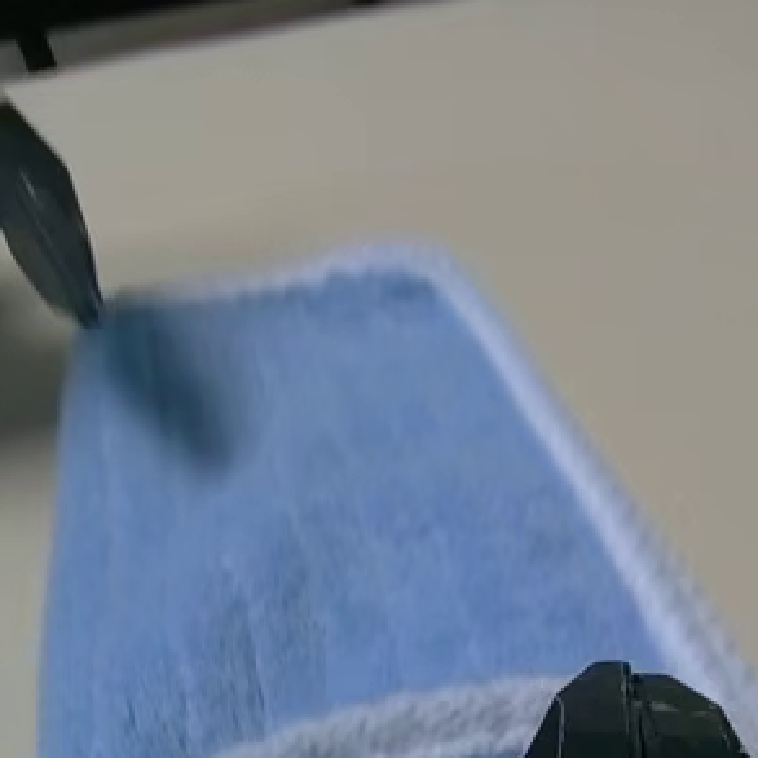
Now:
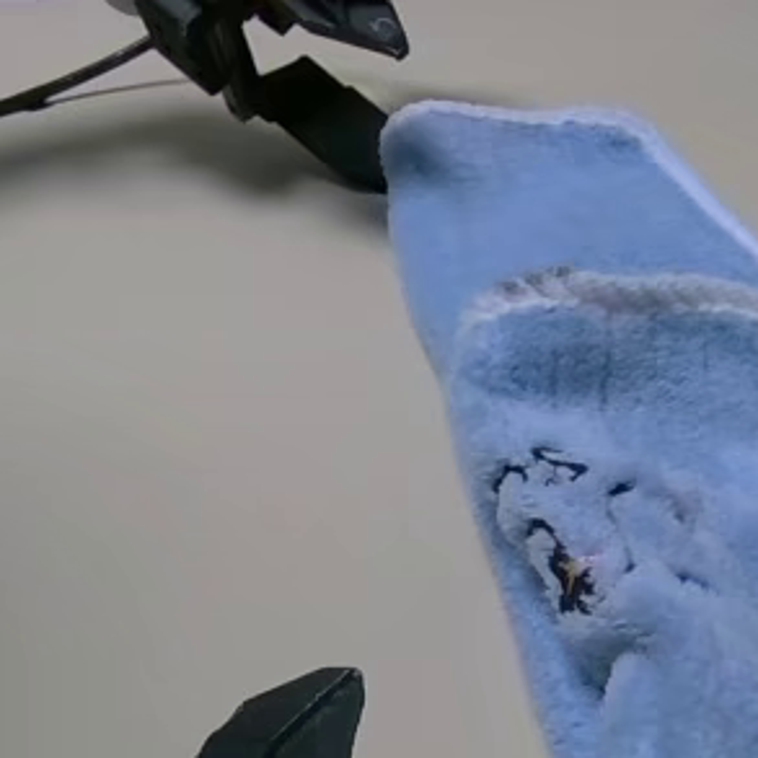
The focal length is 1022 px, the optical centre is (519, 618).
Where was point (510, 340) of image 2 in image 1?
moved
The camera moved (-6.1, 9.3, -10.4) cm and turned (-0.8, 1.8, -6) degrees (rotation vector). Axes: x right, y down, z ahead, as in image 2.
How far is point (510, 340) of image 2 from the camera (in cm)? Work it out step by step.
Match in image 1: it moved, so can't triangulate
Depth ≈ 13.3 cm
